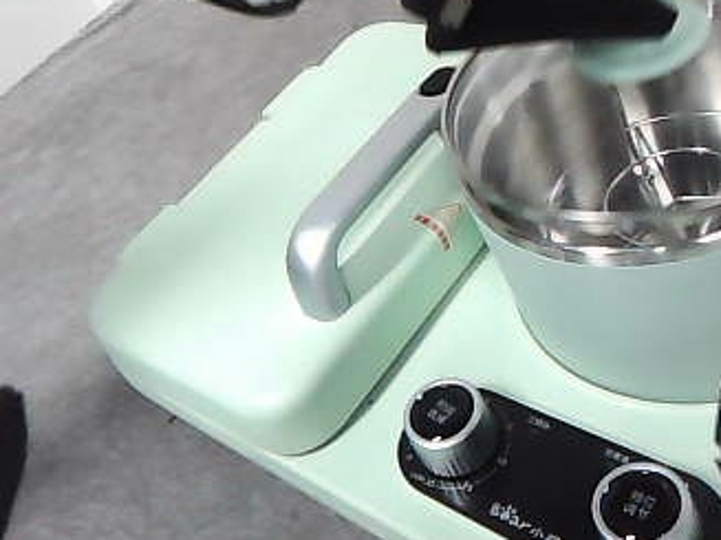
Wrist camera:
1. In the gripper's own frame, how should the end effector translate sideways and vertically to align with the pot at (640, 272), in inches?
Move the gripper 3.4 inches to the right and 2.9 inches down.
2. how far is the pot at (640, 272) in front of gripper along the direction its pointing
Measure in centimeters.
About 18.6 centimeters along the axis.
